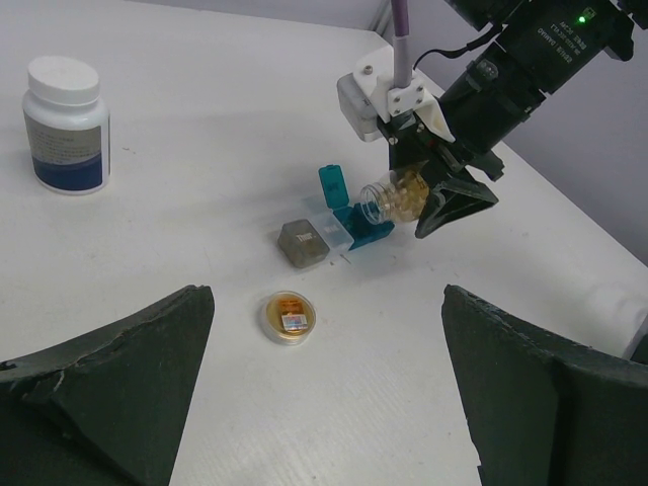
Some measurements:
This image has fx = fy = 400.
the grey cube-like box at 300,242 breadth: 3.2cm.
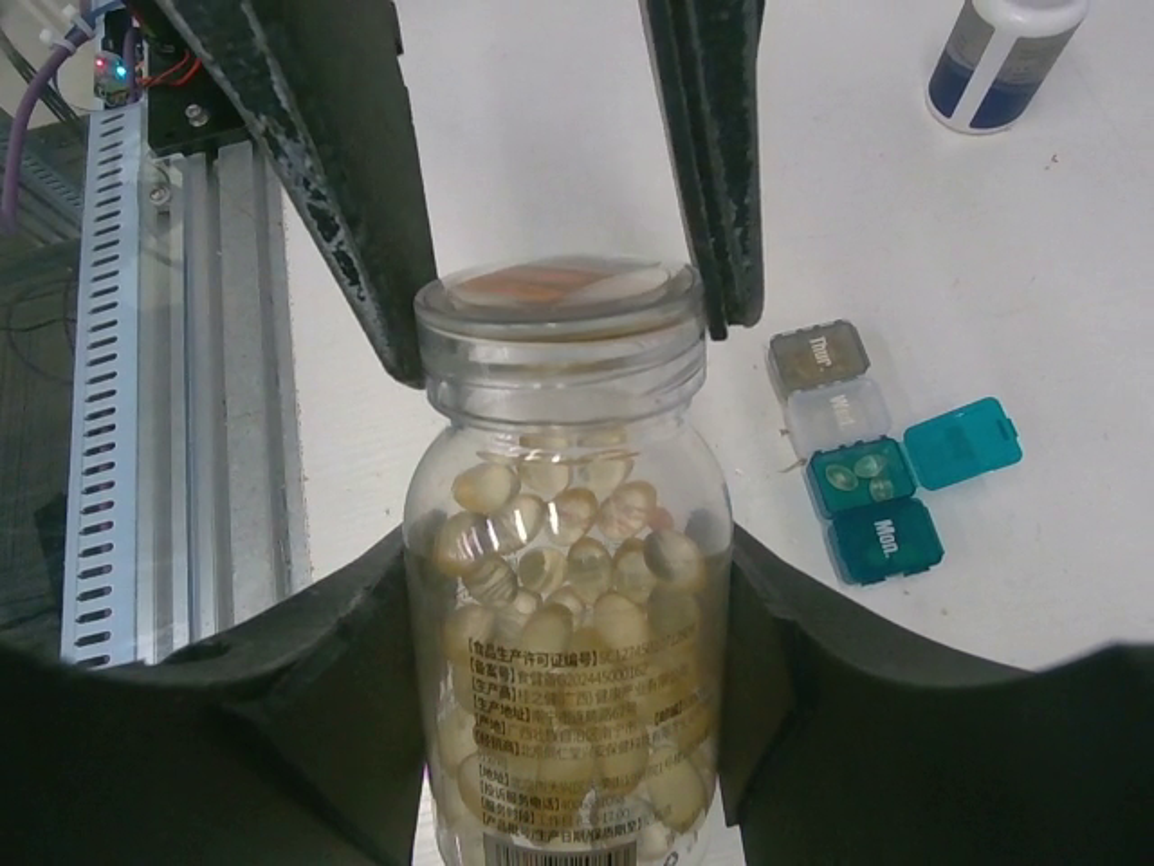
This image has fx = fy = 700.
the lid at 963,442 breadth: 2.7cm.
